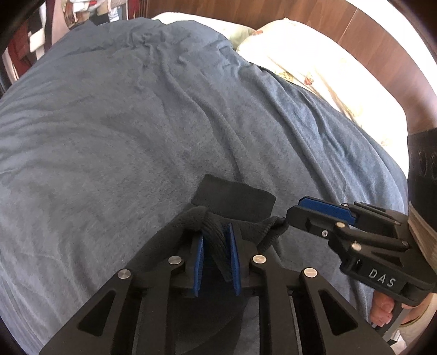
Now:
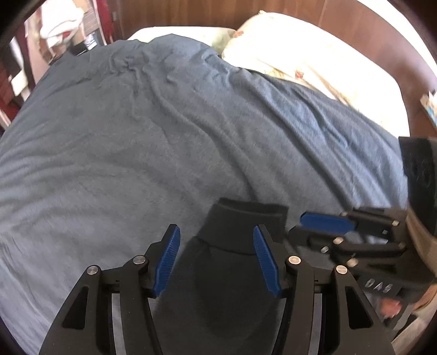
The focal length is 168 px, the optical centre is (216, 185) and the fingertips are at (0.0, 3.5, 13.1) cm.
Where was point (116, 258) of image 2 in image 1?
[86, 218]
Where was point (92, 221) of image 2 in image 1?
[71, 177]
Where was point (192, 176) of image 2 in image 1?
[180, 148]
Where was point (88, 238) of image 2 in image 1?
[63, 194]
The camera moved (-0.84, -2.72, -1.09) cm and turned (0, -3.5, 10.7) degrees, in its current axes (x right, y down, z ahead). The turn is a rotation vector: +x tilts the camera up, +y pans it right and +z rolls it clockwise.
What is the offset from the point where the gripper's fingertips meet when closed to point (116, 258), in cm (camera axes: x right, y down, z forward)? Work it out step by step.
Match in image 1: (86, 218)
Lens distortion: too large to triangulate
Depth by eye ≈ 17.9 cm
Right of the camera ≈ -13.3 cm
Down from the camera ≈ 9.7 cm
From the fingertips = (right, down, depth) - fingertips = (-13.3, 9.7, 17.9) - (0.0, 3.5, 13.1) = (-13.3, 6.2, 4.8) cm
Between the fingers? no
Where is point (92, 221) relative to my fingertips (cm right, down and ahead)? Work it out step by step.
Match in image 1: (71, 177)
Lens distortion: too large to triangulate
Depth by eye ≈ 19.5 cm
Right of the camera ≈ -18.5 cm
Down from the camera ≈ 5.3 cm
From the fingertips = (right, down, depth) - fingertips = (-18.5, 5.3, 19.5) - (0.0, 3.5, 13.1) = (-18.5, 1.8, 6.4) cm
Between the fingers? no
